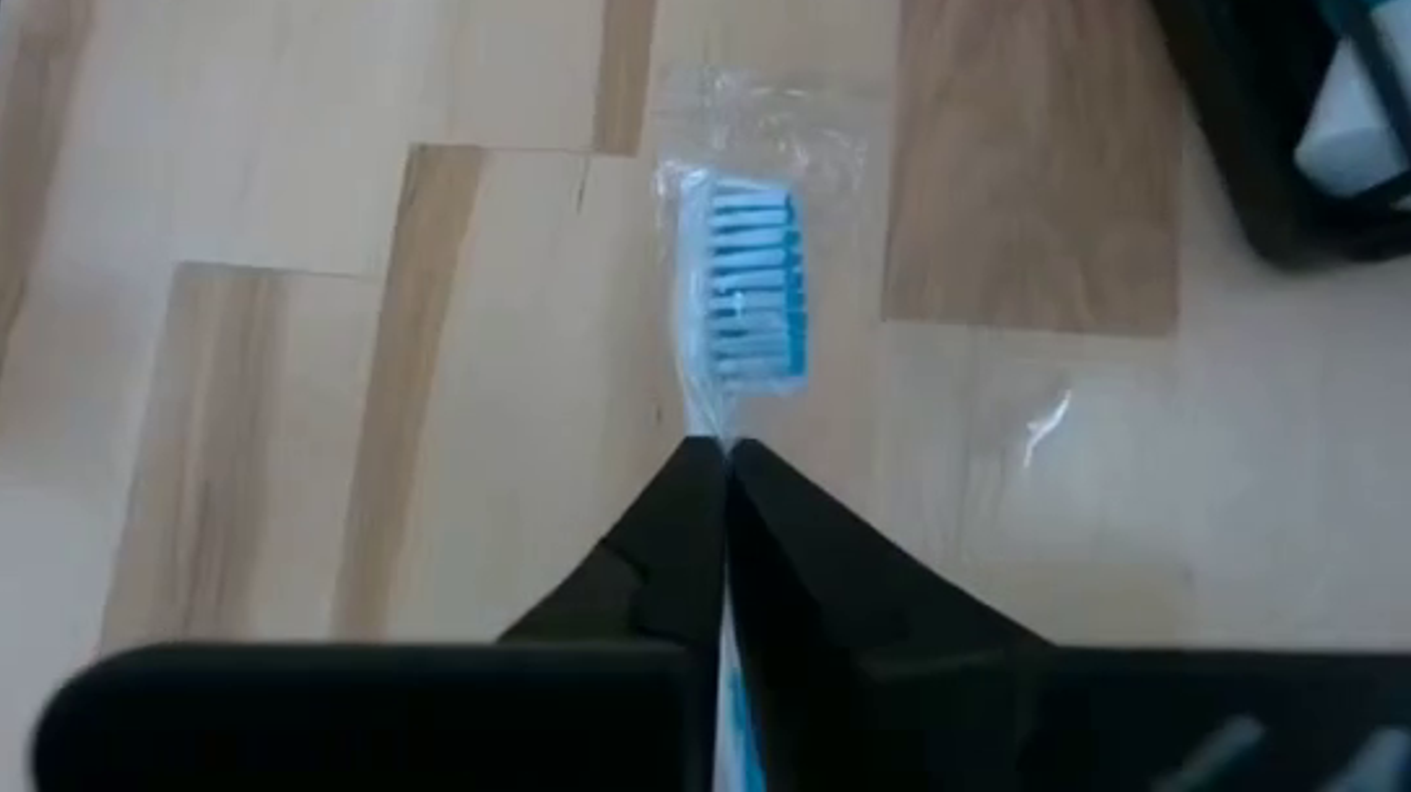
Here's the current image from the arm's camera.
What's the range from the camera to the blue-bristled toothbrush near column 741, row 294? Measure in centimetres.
13.9
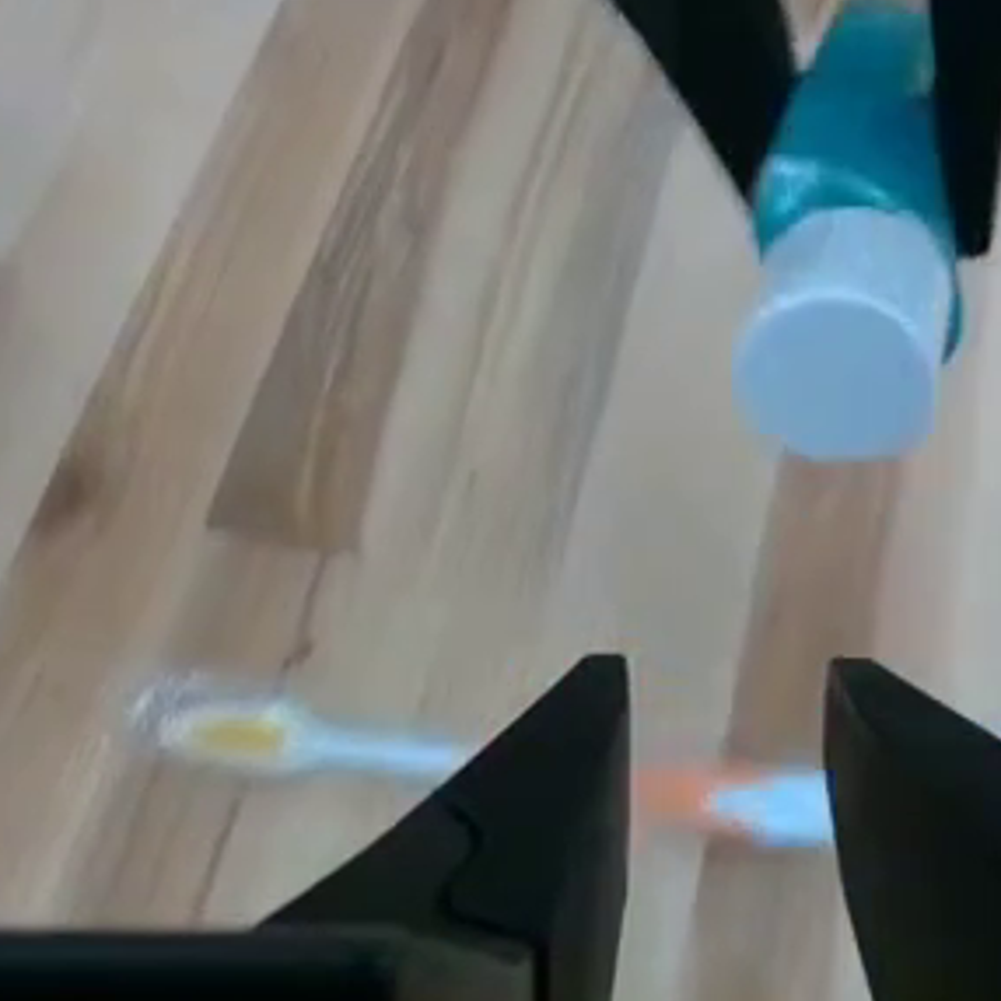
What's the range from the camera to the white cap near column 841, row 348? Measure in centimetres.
12.4
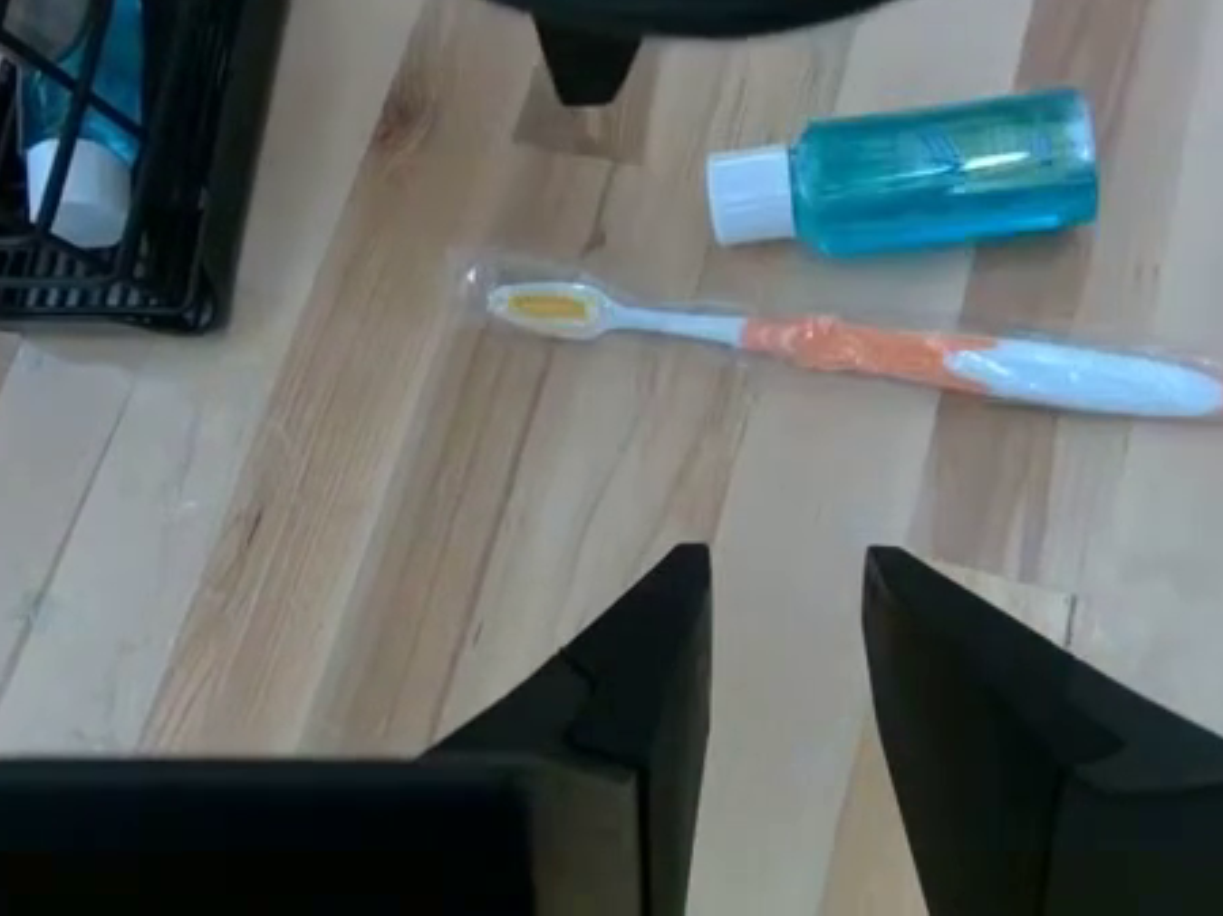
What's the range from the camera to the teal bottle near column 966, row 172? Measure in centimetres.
20.5
